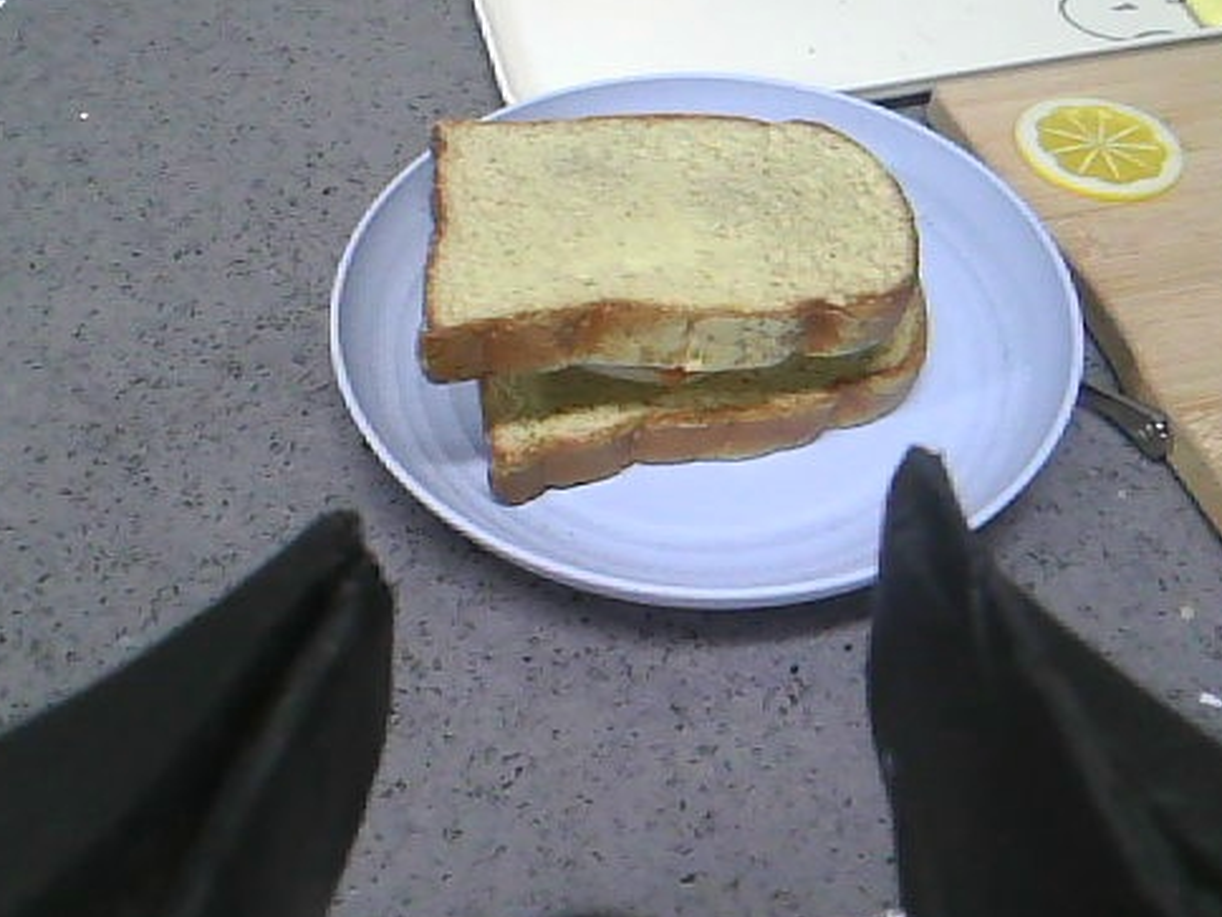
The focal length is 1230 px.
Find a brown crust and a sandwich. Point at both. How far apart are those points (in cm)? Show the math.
Brown crust: pixel (672, 435), depth: about 35.4 cm
Sandwich: pixel (662, 289), depth: about 32.9 cm
Gap across the image: about 4.1 cm
Depth gap = 35.4 - 32.9 = 2.5 cm
Straight-line distance = sqrt(gap across the image^2 + depth gap^2) = sqrt(4.1^2 + 2.5^2) = 4.8 cm
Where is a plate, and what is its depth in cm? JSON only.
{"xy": [773, 529], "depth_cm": 34.9}
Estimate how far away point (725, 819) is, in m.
0.294
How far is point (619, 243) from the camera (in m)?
0.345
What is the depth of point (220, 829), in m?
0.079
